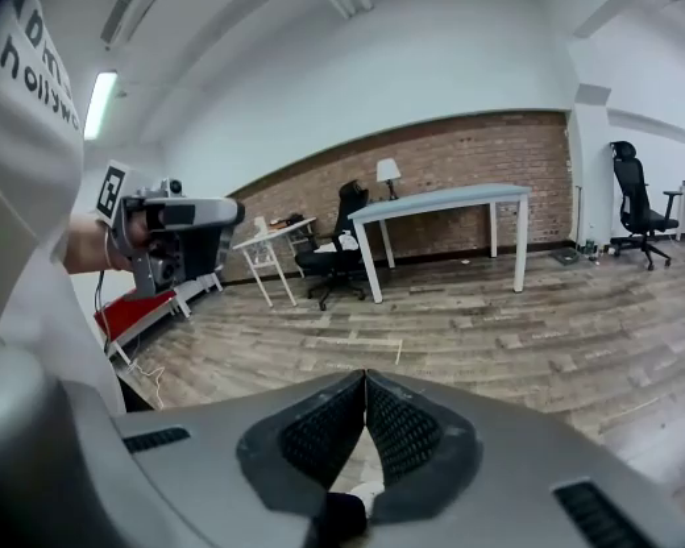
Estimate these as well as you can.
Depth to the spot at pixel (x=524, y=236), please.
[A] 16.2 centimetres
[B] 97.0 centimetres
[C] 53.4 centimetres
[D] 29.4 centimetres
B
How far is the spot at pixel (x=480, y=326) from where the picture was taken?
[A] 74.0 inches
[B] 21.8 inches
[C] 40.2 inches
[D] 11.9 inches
C
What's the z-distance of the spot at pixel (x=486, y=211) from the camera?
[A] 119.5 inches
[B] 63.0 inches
B
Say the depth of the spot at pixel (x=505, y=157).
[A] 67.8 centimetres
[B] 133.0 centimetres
B
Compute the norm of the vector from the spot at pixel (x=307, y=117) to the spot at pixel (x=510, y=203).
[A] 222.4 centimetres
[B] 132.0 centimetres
A
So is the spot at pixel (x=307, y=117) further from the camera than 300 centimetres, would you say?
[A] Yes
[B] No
B
